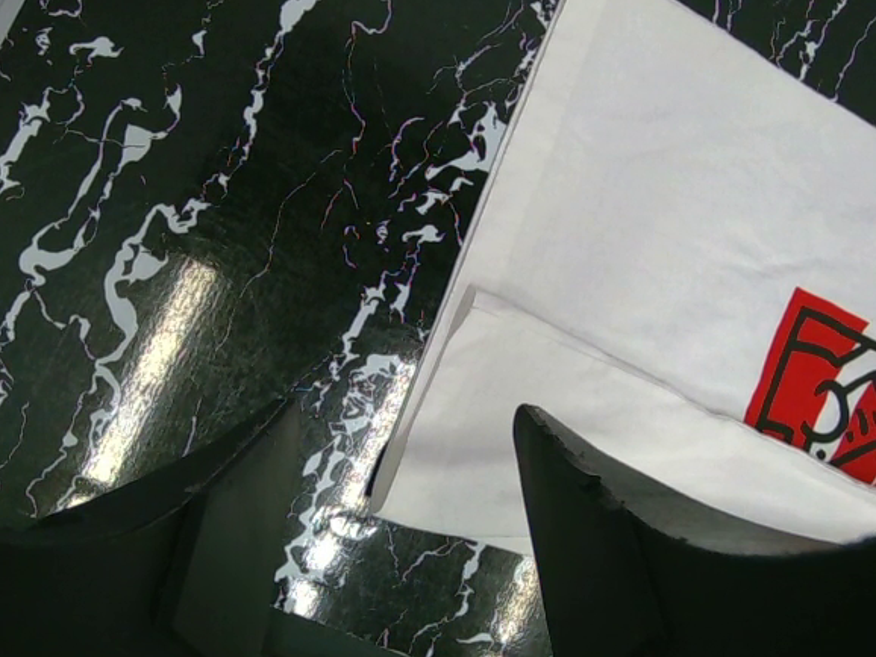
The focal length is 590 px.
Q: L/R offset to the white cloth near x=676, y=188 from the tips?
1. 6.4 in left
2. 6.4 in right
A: 2
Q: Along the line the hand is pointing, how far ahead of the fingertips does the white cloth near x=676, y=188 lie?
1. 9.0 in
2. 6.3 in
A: 1
